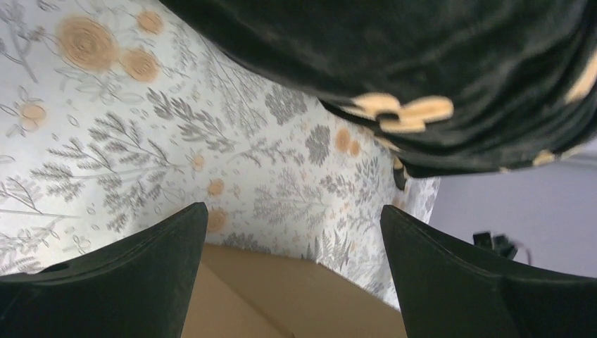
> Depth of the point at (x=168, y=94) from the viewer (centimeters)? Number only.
28.9
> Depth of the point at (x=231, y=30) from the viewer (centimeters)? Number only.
24.8
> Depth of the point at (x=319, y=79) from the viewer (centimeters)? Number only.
27.9
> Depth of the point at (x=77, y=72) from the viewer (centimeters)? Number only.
23.6
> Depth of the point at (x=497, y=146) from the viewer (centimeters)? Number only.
35.9
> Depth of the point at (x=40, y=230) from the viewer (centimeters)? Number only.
23.5
